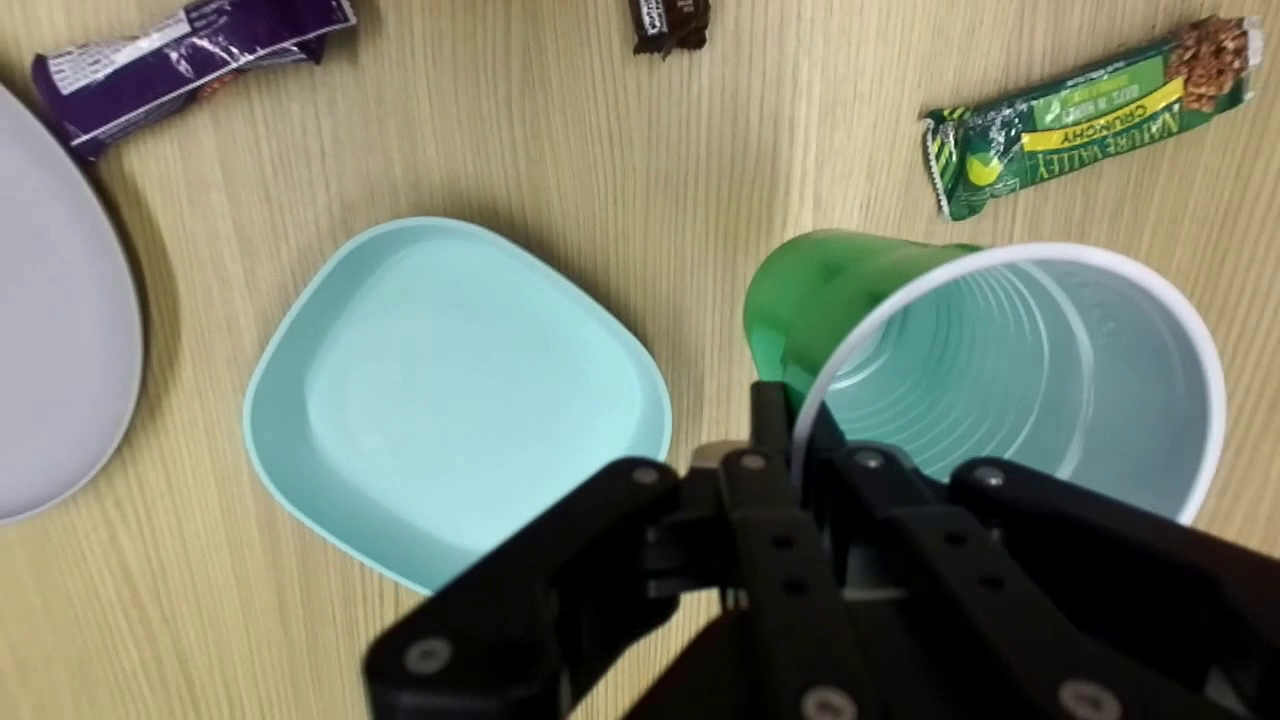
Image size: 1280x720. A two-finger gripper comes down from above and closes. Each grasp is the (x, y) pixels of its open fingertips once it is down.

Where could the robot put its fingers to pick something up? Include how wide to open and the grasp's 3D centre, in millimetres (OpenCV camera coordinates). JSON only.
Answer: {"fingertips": [[228, 383], [347, 363]], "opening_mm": 63, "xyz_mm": [-178, 6, 366]}

